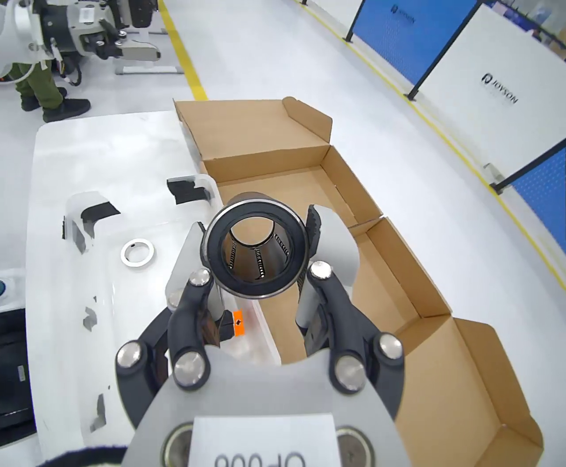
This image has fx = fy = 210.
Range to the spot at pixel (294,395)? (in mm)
53 mm.
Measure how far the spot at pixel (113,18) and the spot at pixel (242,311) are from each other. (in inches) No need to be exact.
19 in.
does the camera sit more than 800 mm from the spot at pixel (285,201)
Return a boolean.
False
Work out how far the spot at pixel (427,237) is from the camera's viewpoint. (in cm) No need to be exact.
139 cm.
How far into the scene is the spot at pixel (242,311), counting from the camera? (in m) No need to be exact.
0.31 m.
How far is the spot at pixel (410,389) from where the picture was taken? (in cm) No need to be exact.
28 cm.
